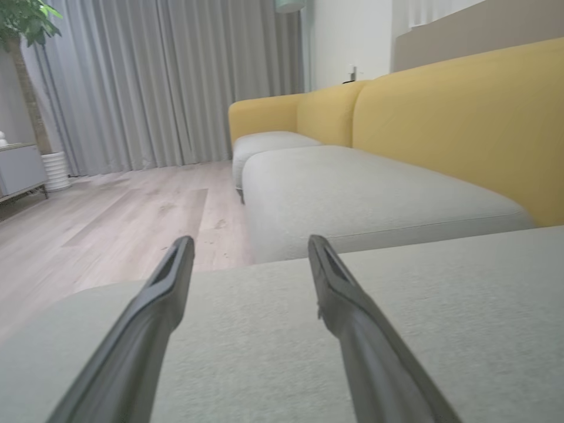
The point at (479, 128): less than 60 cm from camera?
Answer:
No
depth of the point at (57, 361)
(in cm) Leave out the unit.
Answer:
23.5
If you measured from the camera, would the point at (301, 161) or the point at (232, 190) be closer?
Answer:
point at (301, 161)
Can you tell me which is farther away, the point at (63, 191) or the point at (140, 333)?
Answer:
point at (63, 191)
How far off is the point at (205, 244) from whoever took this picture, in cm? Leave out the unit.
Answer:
130.4
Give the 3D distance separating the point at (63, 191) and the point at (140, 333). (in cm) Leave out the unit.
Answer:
321.9
